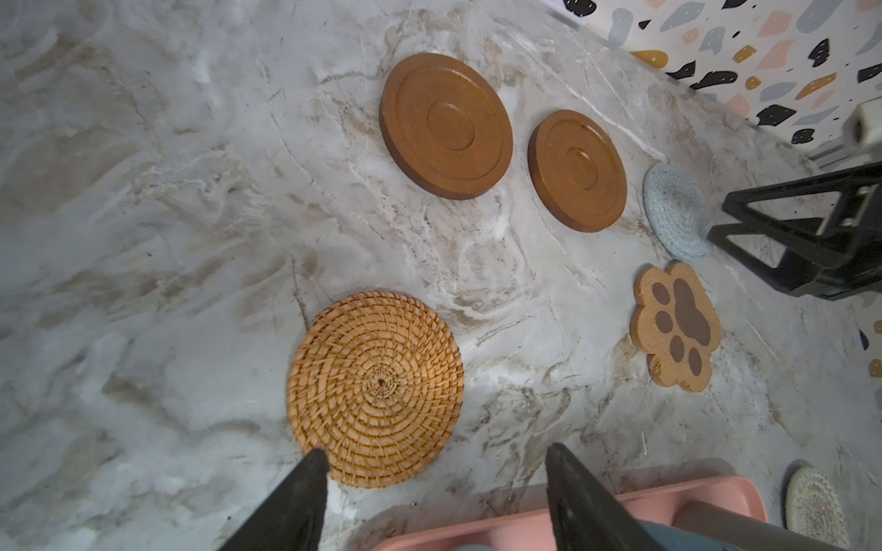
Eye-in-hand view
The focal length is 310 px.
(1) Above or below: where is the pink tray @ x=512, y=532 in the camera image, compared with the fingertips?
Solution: below
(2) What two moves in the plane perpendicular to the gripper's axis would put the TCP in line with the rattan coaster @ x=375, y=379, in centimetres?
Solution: left by 3.6, down by 4.2
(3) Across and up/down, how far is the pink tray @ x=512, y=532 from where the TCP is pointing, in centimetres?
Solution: right by 5.0, down by 13.7
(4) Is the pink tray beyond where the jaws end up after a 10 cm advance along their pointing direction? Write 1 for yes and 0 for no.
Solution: 0
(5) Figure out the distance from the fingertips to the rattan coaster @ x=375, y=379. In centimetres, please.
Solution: 9.7
